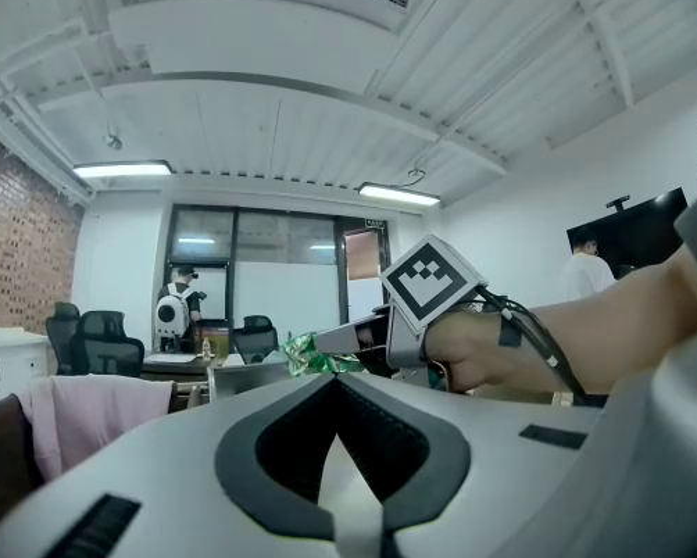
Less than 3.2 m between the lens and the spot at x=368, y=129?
Yes.

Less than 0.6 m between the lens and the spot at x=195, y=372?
No.

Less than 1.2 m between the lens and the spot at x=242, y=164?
No.

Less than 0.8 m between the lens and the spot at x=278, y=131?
No.

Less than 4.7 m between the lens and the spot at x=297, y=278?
Yes.

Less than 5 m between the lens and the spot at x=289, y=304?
Yes.

